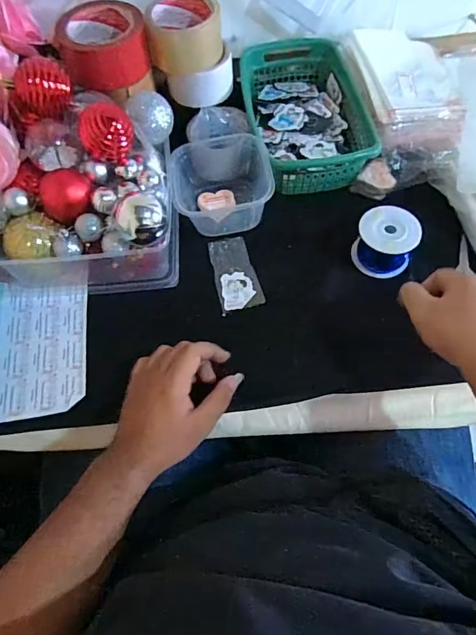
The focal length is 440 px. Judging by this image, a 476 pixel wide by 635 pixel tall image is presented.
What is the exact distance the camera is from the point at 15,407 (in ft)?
1.511

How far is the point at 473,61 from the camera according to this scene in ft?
2.088

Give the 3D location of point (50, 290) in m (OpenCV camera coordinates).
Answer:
(-0.225, -0.031, 0.529)

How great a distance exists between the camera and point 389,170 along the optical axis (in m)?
0.573

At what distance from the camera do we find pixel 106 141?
0.475 m

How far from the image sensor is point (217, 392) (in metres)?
0.423

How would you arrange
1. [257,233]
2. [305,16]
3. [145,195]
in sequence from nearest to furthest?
[145,195] < [257,233] < [305,16]

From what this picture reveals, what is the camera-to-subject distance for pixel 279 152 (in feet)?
1.985

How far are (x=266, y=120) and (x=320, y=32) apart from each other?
0.152 metres

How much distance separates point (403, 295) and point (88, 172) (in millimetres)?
360

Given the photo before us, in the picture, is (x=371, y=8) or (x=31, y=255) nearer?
(x=31, y=255)

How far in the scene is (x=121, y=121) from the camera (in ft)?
1.530

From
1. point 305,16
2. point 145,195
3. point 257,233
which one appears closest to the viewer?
point 145,195

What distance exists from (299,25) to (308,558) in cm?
66.8

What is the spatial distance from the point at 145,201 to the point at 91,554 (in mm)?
328

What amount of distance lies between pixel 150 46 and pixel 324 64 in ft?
0.851

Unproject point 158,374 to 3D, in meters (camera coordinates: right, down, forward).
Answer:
(-0.076, 0.054, 0.415)

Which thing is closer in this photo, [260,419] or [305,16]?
[260,419]

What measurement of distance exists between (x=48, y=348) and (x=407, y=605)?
16.28 inches

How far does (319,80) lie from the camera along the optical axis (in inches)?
26.49

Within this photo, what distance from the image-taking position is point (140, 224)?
0.451 m

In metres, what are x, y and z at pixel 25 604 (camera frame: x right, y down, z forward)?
(-0.155, 0.208, 0.313)
